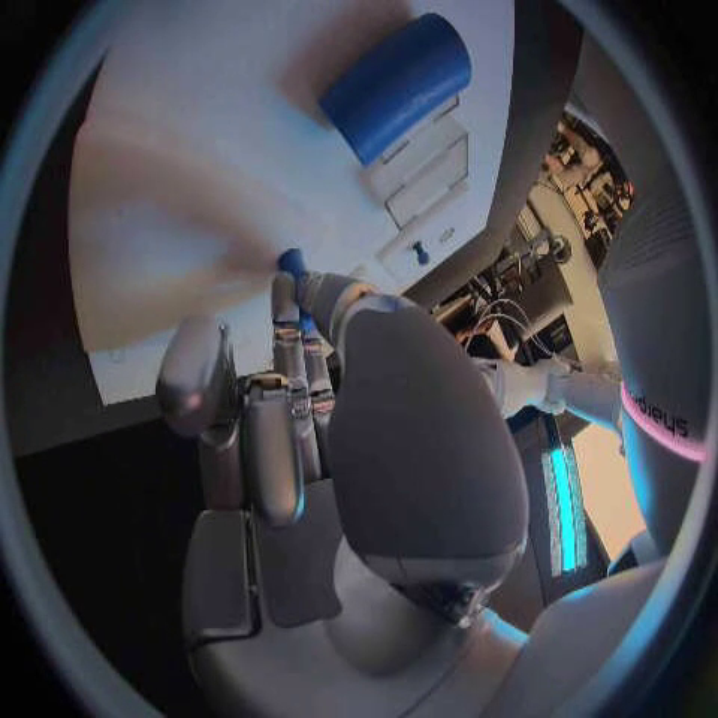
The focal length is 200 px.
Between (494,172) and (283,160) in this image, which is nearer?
(283,160)

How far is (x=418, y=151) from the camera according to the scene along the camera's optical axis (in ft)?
0.30

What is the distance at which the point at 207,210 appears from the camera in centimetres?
7.3

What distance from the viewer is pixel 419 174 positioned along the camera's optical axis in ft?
0.34

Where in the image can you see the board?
[195, 166]

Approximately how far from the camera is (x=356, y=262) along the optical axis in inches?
7.54

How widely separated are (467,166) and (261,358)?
0.27m

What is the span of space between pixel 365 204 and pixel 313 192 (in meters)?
0.04

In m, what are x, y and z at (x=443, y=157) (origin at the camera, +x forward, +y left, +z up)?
(0.097, -0.057, 0.103)

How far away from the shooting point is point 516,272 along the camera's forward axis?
1122mm

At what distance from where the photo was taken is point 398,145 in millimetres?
85

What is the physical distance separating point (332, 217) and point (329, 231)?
0.036 ft

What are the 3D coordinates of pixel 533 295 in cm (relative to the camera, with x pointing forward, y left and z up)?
(107.8, -127.2, 35.7)

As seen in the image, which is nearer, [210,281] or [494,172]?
[210,281]

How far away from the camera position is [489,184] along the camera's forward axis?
0.554 feet

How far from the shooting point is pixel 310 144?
7.7cm

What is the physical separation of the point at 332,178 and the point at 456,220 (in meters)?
0.18
